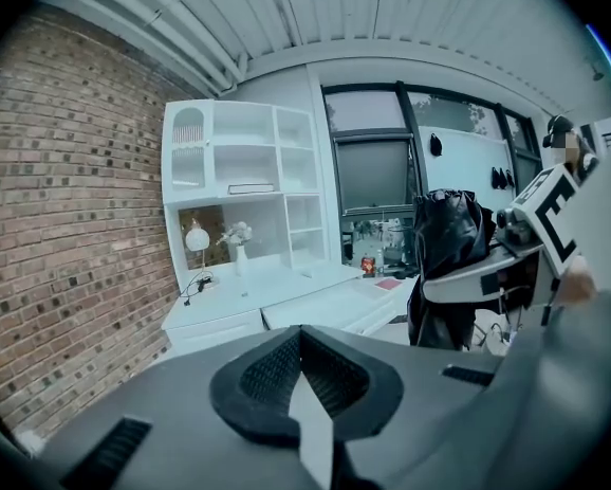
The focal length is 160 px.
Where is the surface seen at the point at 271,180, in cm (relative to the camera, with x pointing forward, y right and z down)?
(105.6, -23.8, -45.3)

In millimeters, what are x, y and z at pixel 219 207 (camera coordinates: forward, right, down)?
(1406, -833, -361)

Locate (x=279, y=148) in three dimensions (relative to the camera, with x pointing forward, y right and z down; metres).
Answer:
(0.924, -0.161, -0.618)

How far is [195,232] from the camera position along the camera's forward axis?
74.6cm

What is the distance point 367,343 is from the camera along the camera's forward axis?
0.080 meters

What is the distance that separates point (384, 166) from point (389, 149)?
19.7 cm

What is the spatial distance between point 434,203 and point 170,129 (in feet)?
3.798

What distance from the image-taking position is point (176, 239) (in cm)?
77.5

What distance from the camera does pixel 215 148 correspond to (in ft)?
2.536

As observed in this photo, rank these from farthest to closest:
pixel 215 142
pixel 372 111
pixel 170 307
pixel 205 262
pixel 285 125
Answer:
pixel 372 111
pixel 205 262
pixel 285 125
pixel 170 307
pixel 215 142

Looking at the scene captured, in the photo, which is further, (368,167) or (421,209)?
(368,167)

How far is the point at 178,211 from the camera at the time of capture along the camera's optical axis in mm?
893

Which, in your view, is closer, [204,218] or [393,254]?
[204,218]

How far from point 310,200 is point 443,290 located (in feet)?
3.753

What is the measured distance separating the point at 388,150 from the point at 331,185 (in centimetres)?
83.9

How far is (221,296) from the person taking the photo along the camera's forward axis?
2.305 ft

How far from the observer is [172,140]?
0.620m

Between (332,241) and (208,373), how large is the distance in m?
1.321

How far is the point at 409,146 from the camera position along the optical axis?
1347 mm

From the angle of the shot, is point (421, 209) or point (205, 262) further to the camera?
point (205, 262)

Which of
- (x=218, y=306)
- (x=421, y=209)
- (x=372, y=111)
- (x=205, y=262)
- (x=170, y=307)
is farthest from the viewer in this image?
(x=372, y=111)

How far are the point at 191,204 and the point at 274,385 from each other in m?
1.048

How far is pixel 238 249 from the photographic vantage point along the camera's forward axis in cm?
96.1
